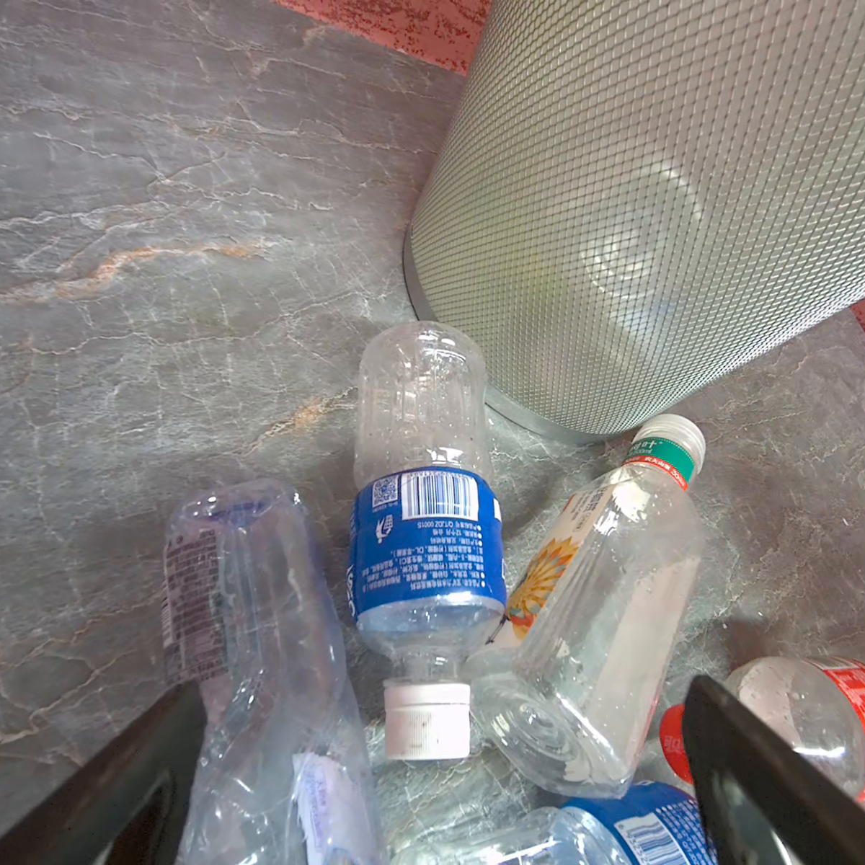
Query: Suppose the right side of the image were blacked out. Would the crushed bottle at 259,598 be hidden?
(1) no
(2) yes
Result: (1) no
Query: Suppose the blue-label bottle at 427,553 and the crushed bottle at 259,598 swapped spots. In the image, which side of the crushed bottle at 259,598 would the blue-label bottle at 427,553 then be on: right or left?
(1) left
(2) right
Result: (1) left
